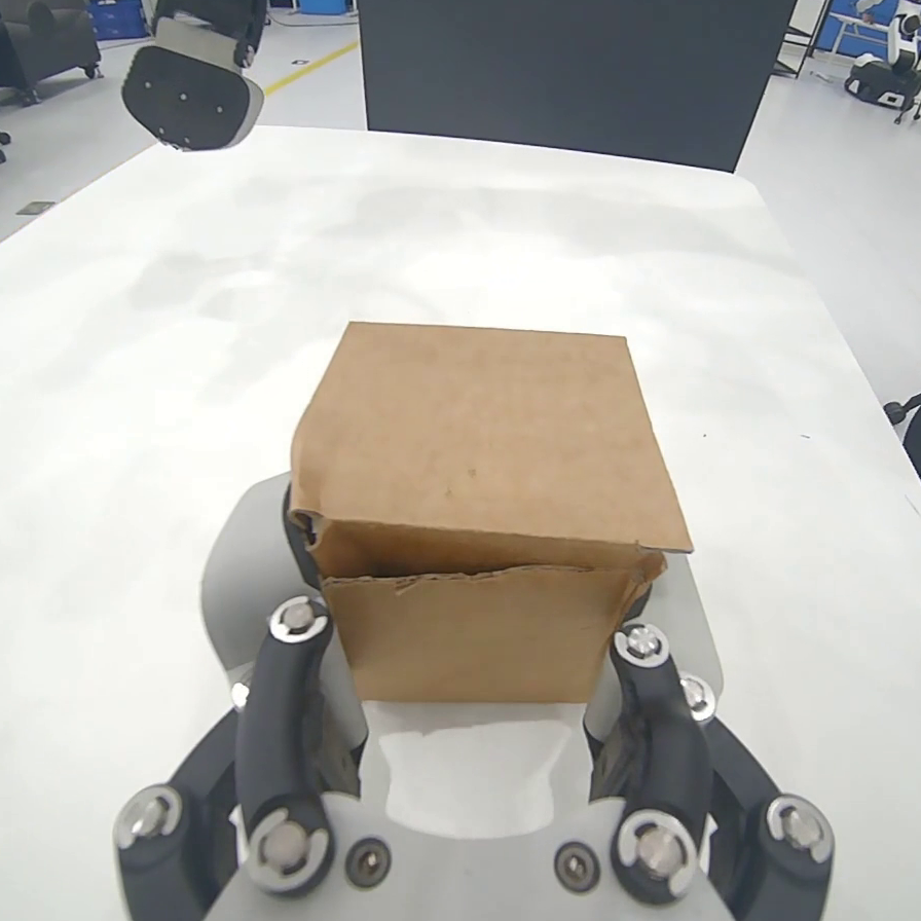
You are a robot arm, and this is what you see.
Not the length, the width: how wide is the carton?
7.7 centimetres
Where along the depth axis is the dark panel, counting from the camera?
83.4 centimetres
Tell me how far it is between the dark panel at column 551, row 65 and the carton at column 489, row 455.
109.0 centimetres
